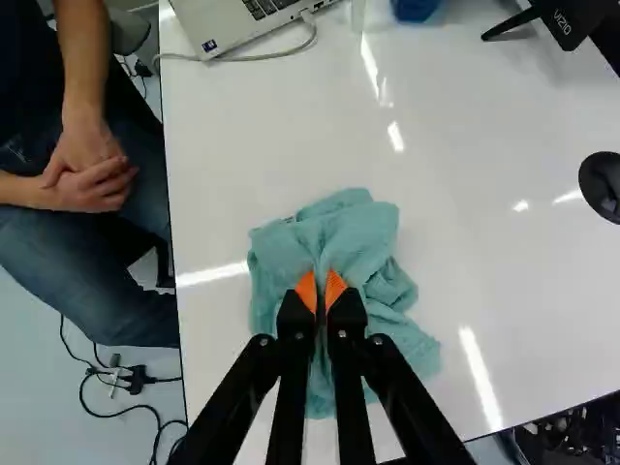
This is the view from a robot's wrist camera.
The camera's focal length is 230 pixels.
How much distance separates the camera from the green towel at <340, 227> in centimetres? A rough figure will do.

19 centimetres

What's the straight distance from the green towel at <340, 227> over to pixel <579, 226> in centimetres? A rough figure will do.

26 centimetres

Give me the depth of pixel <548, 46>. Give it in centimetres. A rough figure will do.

30 centimetres

